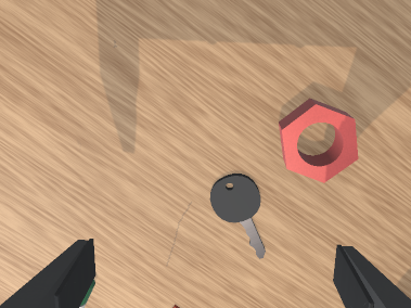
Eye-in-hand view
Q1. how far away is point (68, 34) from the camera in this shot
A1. 20.1 centimetres

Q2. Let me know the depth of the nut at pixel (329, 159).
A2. 19.7 centimetres

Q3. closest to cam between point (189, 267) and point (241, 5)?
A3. point (241, 5)

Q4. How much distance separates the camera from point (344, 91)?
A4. 19.9 centimetres

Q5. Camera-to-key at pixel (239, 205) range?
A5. 21.5 centimetres

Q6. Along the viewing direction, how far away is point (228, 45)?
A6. 19.7 centimetres

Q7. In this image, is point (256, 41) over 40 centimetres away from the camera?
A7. no

